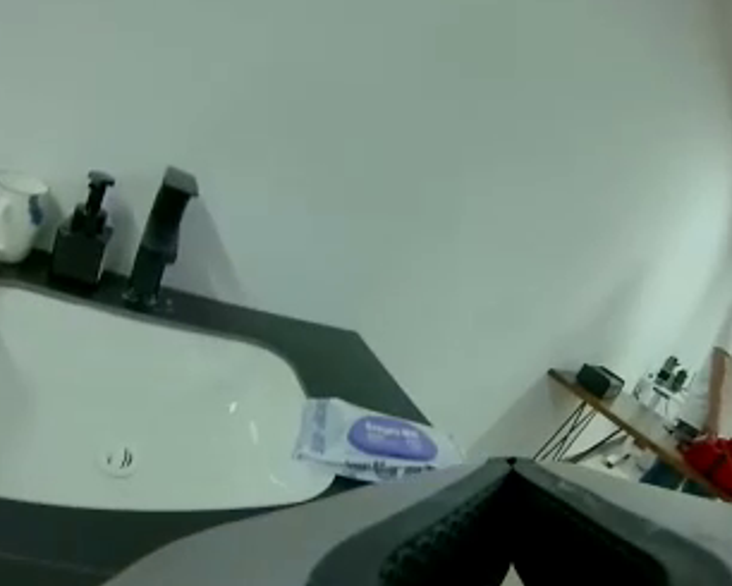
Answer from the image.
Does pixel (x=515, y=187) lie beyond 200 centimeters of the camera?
No

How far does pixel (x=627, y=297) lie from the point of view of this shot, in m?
Around 1.374 meters

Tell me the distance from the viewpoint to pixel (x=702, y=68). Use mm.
Around 890 millimeters

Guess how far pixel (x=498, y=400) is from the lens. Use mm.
Around 1187 millimeters

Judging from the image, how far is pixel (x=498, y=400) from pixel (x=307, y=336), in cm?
Around 81.9 centimeters

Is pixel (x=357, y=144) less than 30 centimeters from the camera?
No

